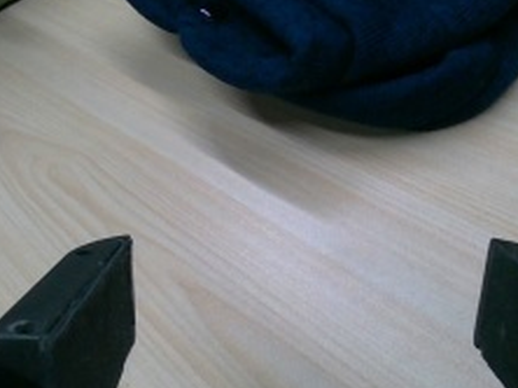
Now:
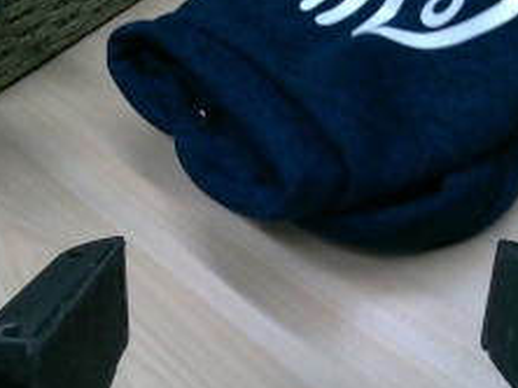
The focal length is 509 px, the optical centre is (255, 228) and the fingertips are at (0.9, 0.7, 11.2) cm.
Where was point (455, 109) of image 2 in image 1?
out of view
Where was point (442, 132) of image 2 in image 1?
[444, 8]
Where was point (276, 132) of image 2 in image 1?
[284, 7]
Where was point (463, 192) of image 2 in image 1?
[465, 63]
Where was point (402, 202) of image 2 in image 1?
[406, 74]
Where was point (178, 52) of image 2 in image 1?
out of view
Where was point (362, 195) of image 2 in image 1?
[368, 65]
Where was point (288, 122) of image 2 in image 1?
[295, 1]
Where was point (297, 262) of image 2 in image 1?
[301, 148]
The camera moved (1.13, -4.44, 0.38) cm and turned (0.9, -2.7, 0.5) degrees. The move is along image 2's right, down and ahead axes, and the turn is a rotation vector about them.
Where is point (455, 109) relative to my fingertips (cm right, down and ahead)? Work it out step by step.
Match in image 1: out of view, so can't triangulate
Depth by eye ≈ 18.3 cm
Right of the camera = (x - centre x) * depth / focal length = (455 - 255) * 18.3 / 509 = 7.2 cm
Down from the camera = (y - centre y) * depth / focal length = (109 - 228) * 18.3 / 509 = -4.3 cm
From the fingertips = (right, down, depth) - fingertips = (7.2, -4.3, 18.3) - (0.9, 0.7, 11.2) = (6.3, -5.0, 7.1) cm
Between the fingers? no
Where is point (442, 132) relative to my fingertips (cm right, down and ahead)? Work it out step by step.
Match in image 1: (444, 8)
Lens distortion: small
Without the rotation = (444, 8) rotated by (-0.9, 2.7, -0.5) degrees = (468, 12)
Parallax in y = 12 - 132 = -120 px
Pixels from centre = 12 - 228 = -216 px
Depth = (focal length * move down - pixels from centre * move ahead) / parallax = (509 * (-4.44) - (-216) * 0.38) / (-120) = (-2259.96 - (-82.08)) / (-120) = -2177.88 / (-120) = 18.1 cm
Right of the camera = (x - centre x) * depth / focal length = (442 - 255) * 18.1 / 509 = 6.6 cm
Down from the camera = (y - centre y) * depth / focal length = (132 - 228) * 18.1 / 509 = -3.4 cm
From the fingertips = (right, down, depth) - fingertips = (6.6, -3.4, 18.1) - (0.9, 0.7, 11.2) = (5.7, -4.1, 6.9) cm
Between the fingers? no
